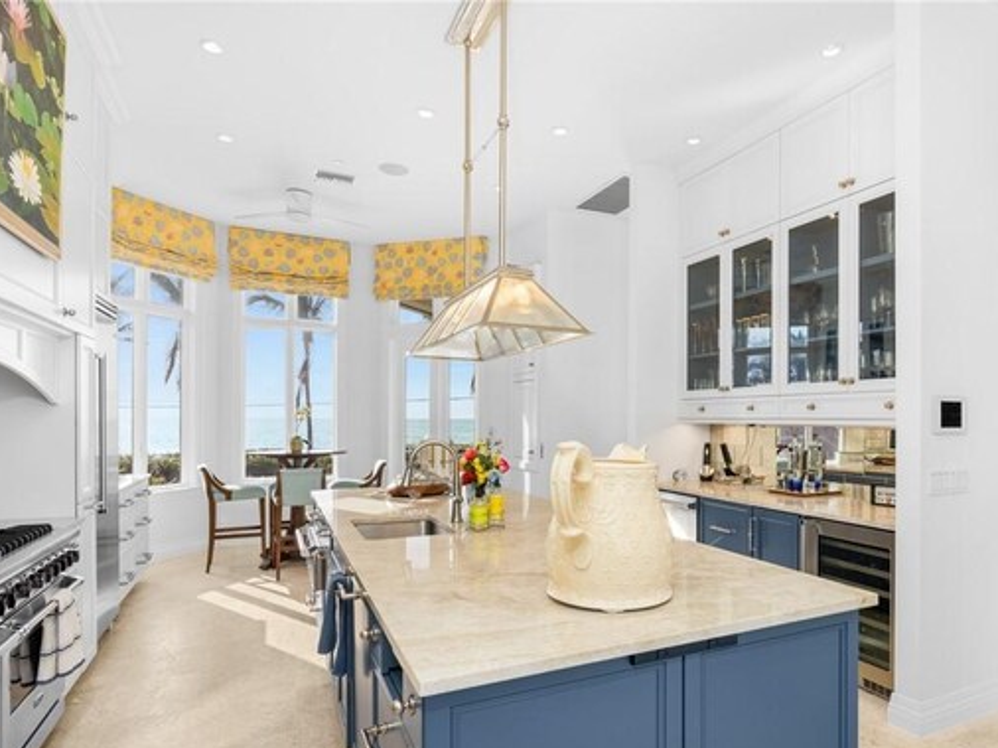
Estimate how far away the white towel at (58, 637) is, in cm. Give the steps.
Opposite edges: (61, 587), (61, 676)
Physical size ≈ 32.3 cm
Size in the image = 676 - 587 = 89 px
Focal length ≈ 630 px
Distance from the camera = focal length * physical size / size in the image = 630 * 32.3 / 89 = 228.6 cm
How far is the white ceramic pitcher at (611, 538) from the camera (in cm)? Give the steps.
Opposite edges: (618, 445), (618, 612)
Physical size ≈ 37.0 cm
Size in the image = 612 - 445 = 167 px
Distance from the camera = focal length * physical size / size in the image = 630 * 37.0 / 167 = 139.6 cm
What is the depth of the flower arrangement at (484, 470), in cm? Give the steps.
Opposite edges: (484, 441), (484, 496)
Physical size ≈ 21.4 cm
Size in the image = 496 - 441 = 55 px
Distance from the camera = focal length * physical size / size in the image = 630 * 21.4 / 55 = 245.1 cm
